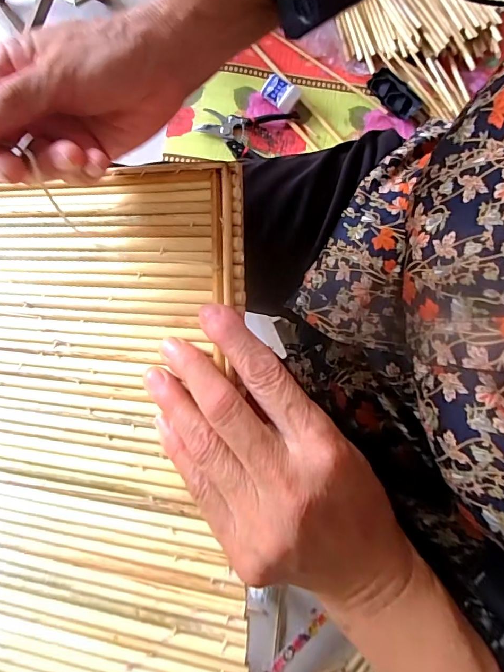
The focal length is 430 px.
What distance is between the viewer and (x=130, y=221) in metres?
0.251

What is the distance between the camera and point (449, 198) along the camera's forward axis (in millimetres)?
239

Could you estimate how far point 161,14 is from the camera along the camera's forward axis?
17.6cm

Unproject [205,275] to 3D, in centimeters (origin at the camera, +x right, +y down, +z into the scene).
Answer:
(-2.8, -3.9, 24.6)

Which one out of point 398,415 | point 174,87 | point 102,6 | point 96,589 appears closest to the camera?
point 174,87

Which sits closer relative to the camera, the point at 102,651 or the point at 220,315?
the point at 220,315

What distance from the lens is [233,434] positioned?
21.7 centimetres

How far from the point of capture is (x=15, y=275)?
10.60 inches

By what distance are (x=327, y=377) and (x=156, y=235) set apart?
0.166 meters

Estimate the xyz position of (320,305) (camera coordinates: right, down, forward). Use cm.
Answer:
(4.8, -3.0, 33.4)

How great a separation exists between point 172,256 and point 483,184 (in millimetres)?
170

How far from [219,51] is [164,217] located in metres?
0.102

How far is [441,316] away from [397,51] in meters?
0.769

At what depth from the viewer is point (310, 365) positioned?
34.8cm

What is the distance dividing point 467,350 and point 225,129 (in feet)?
2.077

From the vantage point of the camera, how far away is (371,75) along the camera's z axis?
76.6 centimetres

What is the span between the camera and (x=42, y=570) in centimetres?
27.5

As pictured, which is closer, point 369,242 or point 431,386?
point 431,386

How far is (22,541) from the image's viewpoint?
277mm

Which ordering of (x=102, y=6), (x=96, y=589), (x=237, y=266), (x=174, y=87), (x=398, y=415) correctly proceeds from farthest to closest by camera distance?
(x=102, y=6), (x=398, y=415), (x=96, y=589), (x=237, y=266), (x=174, y=87)

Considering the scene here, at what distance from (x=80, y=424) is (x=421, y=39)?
901 mm

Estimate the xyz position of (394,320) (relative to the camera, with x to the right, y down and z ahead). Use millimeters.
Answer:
(88, -17, 295)
